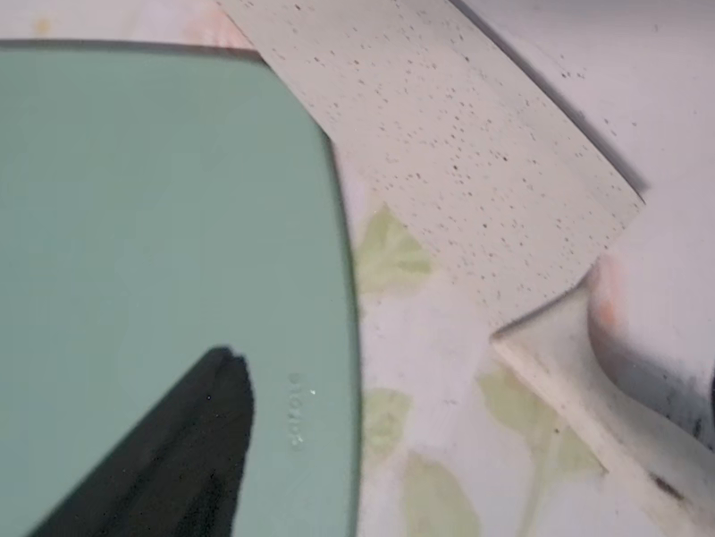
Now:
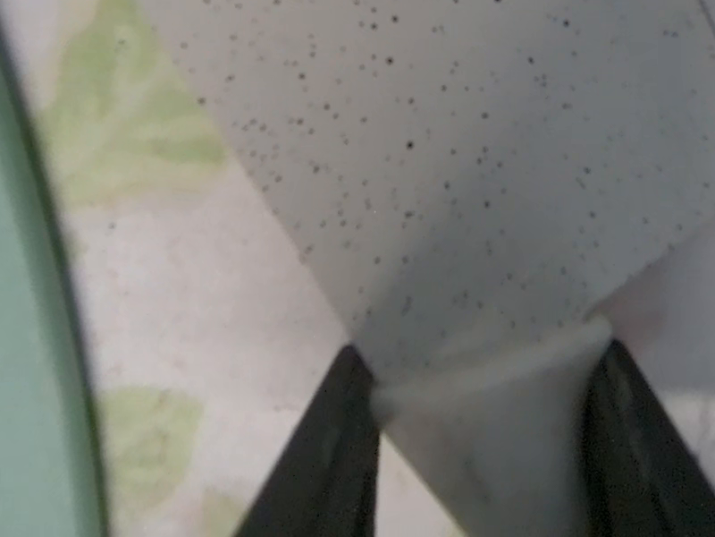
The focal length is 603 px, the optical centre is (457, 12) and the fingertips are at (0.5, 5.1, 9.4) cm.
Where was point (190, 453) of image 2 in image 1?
[403, 428]
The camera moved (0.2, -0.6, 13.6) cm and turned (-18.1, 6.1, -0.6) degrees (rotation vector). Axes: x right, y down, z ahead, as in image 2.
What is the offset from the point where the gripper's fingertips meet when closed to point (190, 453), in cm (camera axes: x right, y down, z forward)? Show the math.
Same point in image 1: (403, 428)
Lens distortion: small
With the camera's turn undone = (403, 428) rotated by (18.1, -6.1, 0.6) degrees = (347, 193)
Shift in y = 193 - 453 = -260 px
Pixels from centre = 193 - 12 = 181 px
Depth = (focal length * move down - pixels from centre * move ahead) / shift = (603 * (-0.6) - 181 * 13.6) / (-260) = (-361.8 - 2461.6) / (-260) = -2823.4 / (-260) = 10.9 cm
Right of the camera: about -4.8 cm
Down from the camera: about 7.5 cm
From the fingertips = (right, down, depth) - fingertips = (-4.8, 7.5, 10.9) - (0.5, 5.1, 9.4) = (-5.3, 2.4, 1.5) cm
Would closing now pinch that exact spot? no
